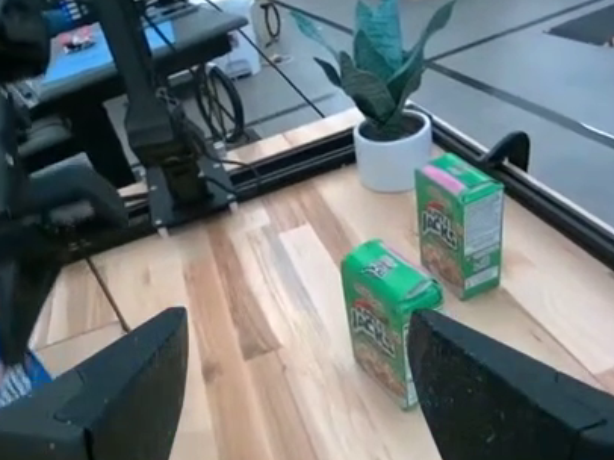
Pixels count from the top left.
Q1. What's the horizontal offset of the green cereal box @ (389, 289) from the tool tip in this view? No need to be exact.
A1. 8 cm right.

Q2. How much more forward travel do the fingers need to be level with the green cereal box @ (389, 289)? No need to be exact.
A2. About 22 cm.

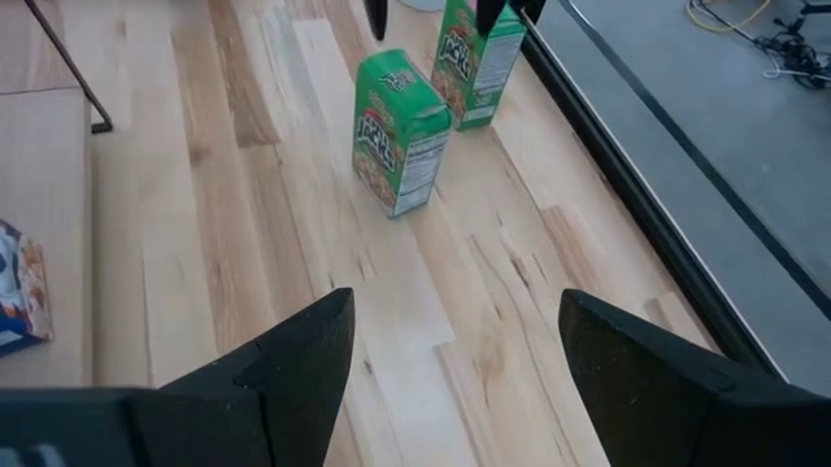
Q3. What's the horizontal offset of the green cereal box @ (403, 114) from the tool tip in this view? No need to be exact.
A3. 2 cm left.

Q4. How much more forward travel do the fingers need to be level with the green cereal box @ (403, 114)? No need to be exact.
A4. About 21 cm.

